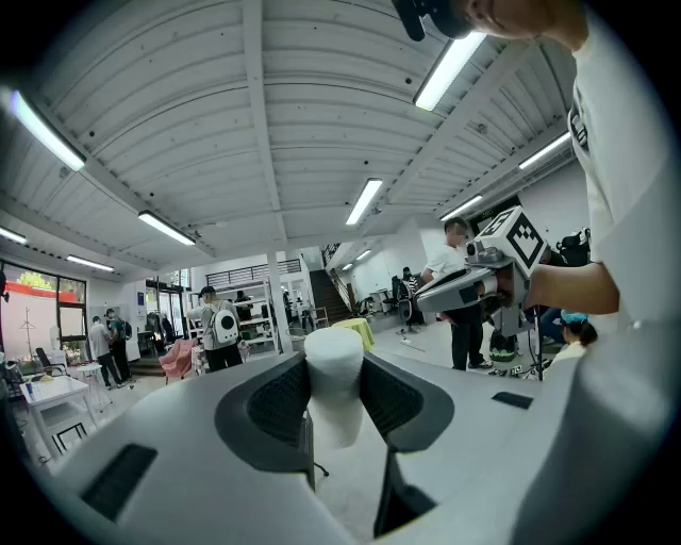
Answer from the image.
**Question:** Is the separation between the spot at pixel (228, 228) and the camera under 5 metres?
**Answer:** Yep

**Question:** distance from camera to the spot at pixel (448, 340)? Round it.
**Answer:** It's roughly 2.3 metres from the lens.

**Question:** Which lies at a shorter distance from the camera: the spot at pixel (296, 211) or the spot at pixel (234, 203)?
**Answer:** The spot at pixel (234, 203), I think.

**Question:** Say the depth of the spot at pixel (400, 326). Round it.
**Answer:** Roughly 3.9 metres.

